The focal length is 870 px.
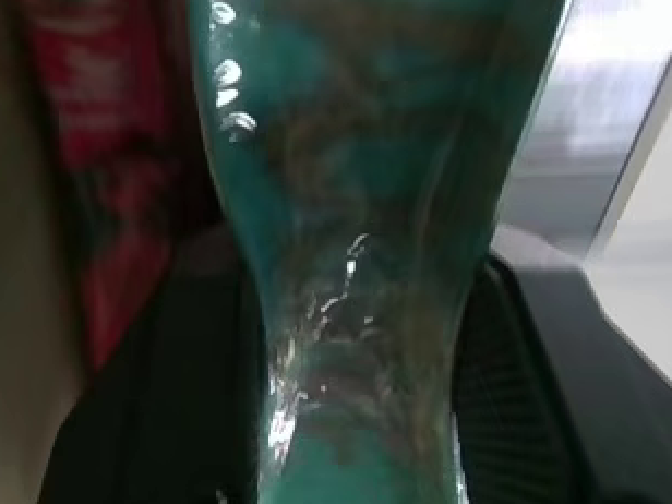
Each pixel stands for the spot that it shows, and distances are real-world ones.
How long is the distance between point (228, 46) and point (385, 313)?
0.100 feet

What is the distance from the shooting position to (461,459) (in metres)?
0.094

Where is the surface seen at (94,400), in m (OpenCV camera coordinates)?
(-0.019, 0.012, 0.067)

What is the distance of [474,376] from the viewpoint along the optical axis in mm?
85

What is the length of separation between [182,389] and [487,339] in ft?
0.097

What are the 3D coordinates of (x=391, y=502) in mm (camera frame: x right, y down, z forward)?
(6, 28, 99)

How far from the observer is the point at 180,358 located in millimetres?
70

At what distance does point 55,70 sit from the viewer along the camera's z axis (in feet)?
0.339

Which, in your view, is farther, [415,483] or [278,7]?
[415,483]

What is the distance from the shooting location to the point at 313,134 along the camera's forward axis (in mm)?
78

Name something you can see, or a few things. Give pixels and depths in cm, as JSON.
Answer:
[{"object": "glossy cover", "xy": [411, 99], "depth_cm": 7.7}]

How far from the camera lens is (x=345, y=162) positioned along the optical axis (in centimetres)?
7.9

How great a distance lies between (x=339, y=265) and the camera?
8.4cm

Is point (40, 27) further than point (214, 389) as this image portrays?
Yes

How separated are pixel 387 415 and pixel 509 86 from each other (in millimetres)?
37

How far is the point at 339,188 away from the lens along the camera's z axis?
3.17 inches
